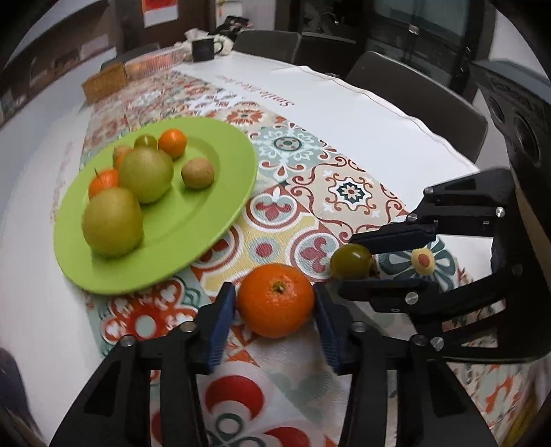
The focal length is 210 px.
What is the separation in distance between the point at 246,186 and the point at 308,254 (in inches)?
2.66

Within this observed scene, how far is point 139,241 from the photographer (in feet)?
0.460

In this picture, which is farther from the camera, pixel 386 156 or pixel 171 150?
pixel 386 156

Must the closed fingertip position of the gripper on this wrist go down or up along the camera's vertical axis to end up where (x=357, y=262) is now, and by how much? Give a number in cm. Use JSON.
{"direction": "up", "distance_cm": 1.8}

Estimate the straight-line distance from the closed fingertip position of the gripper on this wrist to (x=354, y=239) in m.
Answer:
0.063

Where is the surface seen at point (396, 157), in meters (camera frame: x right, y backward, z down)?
(0.162, -0.231, -0.100)

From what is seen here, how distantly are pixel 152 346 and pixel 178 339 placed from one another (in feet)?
0.046

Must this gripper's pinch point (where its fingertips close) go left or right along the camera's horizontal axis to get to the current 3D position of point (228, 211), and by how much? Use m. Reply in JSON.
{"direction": "left", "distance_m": 0.030}

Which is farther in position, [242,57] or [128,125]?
[242,57]

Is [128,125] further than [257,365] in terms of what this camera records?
Yes

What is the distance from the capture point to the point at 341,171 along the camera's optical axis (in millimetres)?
203

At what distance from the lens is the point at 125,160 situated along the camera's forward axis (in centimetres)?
13.0

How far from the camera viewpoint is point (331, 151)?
0.222 metres

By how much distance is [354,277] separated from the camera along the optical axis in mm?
121

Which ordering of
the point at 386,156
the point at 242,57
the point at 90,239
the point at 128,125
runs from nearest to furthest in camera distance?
1. the point at 90,239
2. the point at 386,156
3. the point at 128,125
4. the point at 242,57

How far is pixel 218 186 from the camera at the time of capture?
0.165m

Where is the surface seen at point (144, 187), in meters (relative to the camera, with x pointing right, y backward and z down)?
(-0.098, -0.137, -0.035)

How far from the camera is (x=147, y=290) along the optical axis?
0.127m

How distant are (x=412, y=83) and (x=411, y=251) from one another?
0.456 m

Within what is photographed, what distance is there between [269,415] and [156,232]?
0.150 metres

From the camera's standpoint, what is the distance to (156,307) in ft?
0.399

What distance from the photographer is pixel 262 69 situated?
1.451 feet

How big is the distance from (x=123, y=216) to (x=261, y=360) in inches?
4.91

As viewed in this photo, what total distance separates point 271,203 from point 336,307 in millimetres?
104

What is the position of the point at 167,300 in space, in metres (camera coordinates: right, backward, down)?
(-0.071, -0.125, 0.045)

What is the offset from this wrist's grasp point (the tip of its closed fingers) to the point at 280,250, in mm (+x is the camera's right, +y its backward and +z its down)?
(6, -20, -23)

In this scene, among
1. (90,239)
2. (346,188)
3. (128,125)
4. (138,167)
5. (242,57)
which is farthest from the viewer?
(242,57)
